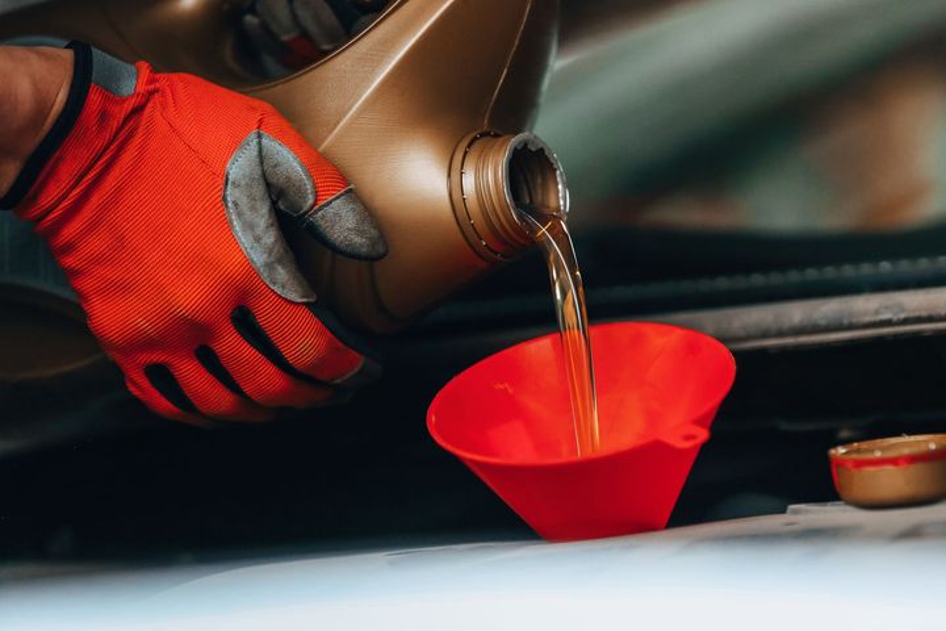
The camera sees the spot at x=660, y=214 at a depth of 29.4 in.
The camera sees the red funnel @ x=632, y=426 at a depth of 26.7 in.
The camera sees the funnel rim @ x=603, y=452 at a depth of 21.8 in.
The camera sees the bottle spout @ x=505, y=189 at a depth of 25.1 in.
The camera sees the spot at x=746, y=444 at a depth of 28.8 in.
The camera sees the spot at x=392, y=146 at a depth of 26.5 in.
